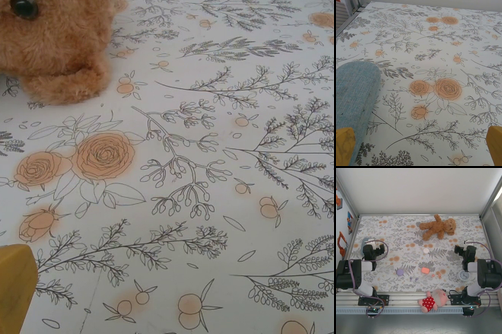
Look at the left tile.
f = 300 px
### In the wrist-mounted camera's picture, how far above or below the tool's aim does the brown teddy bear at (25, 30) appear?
up 57 millimetres

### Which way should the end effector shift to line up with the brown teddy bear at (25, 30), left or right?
left

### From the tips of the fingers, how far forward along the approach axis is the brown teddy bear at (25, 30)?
about 137 millimetres

